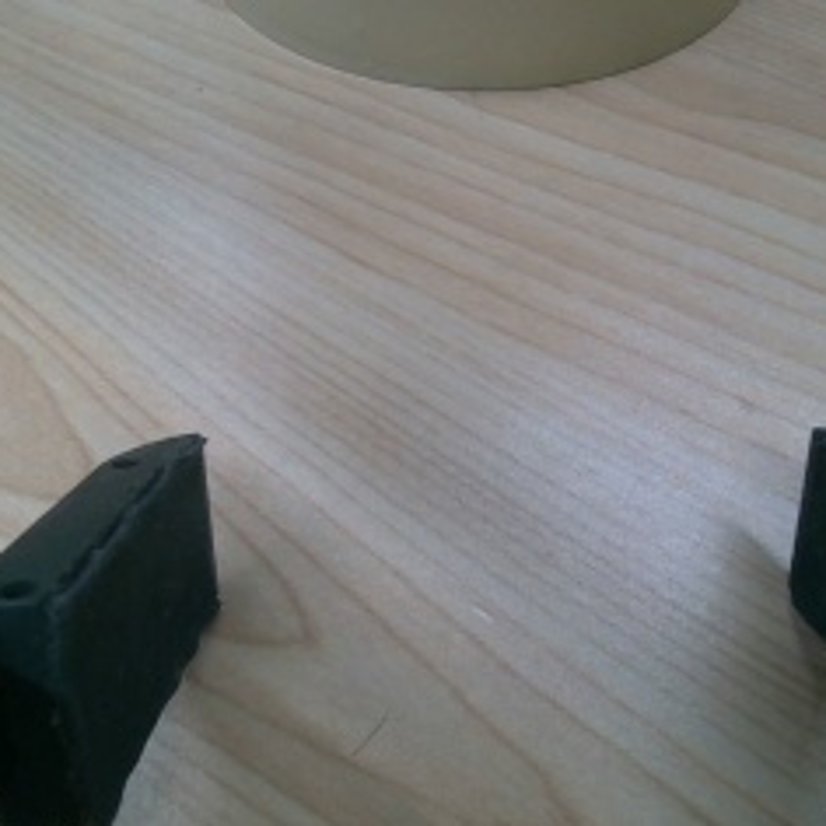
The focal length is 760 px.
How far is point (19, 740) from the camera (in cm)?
5.6
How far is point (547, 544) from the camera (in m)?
0.10
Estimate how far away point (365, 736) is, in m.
0.09
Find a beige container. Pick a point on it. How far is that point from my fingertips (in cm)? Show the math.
Where the fingertips would meet: pixel (498, 478), depth ≈ 11.2 cm
Beige container: pixel (488, 40), depth ≈ 14.1 cm
Ahead = object depth - fingertip depth = 14.1 - 11.2 = 2.9 cm
Right of the fingertips ≈ 0.0 cm
Down from the fingertips ≈ -7.9 cm
Straight-line distance = sqrt(ahead^2 + right^2 + down^2) = sqrt(2.9^2 + 0.0^2 + (-7.9)^2) = 8.4 cm
